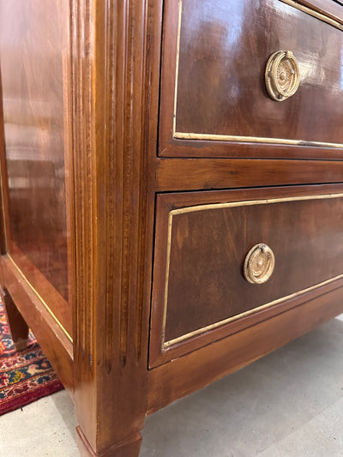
How far do you reckon the round brass ring pull at (282, 75) is from the tapered foot at (111, 450)? Round it.
=> Around 48 centimeters.
how far away is the tapered foot at (111, 450) from the camera in this shot
Round it.
=> It's roughly 59 centimeters from the lens.
Estimate how far from the lens the round brass ring pull at (282, 75) is. Round it.
=> Estimated at 63 centimeters.
Depth of the point at (258, 256) minus depth of the point at (96, 247)? Round it.
=> Looks like 14 centimeters.
Compute the norm of the vector from the point at (258, 256) to the point at (181, 357). Round it.
=> They're about 16 centimeters apart.
For this image, determine the depth of the point at (183, 280). Round it.
=> Roughly 60 centimeters.
Distance of the point at (183, 280) relative to the point at (96, 247)? Round it.
=> Straight line: 12 centimeters.
Need depth of the point at (181, 357) from the camera. Round it.
=> About 63 centimeters.
